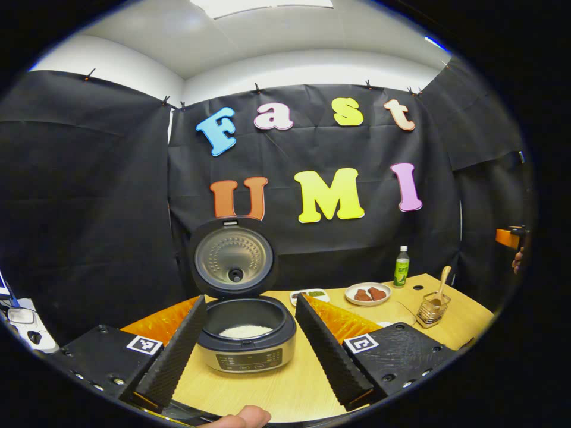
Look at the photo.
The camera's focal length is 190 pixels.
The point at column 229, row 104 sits 38.4 in from the camera.
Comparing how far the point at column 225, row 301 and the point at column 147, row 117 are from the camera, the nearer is the point at column 225, row 301.
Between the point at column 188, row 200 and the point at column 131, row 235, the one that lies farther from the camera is the point at column 188, row 200.
